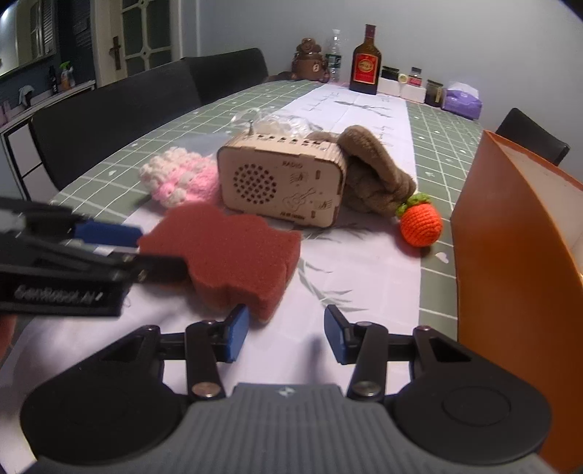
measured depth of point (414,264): 228 millimetres.
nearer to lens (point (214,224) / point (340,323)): Point (340,323).
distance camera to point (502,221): 150 millimetres.
